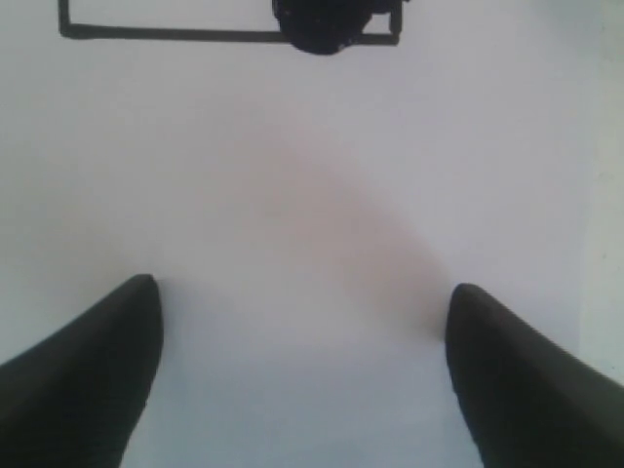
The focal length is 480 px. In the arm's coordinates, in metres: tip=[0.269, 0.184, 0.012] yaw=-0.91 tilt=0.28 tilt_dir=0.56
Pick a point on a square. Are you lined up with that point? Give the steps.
Square: at (195, 33)
Where the gripper would land: (308, 336)
Offset right in the image ≈ -0.030 m
Offset up in the image ≈ 0.075 m
Image right, in the arm's axes = (cos(yaw), sin(yaw)) = (cos(-0.91), sin(-0.91)) = (0.614, -0.790)
Image up, in the arm's axes = (-sin(yaw), cos(yaw)) = (0.790, 0.614)
Move = offset right × image right + offset up × image up = -0.030 × (0.614, -0.790) + 0.075 × (0.790, 0.614) = (0.041, 0.070) m
Goal = tip + move = (0.269, 0.184) + (0.041, 0.070) = (0.310, 0.254) m
Length of the move = √(0.041² + 0.070²) = 0.081 m
Lined up (within 0.02 m)? 0.081 ≥ 0.02, so no
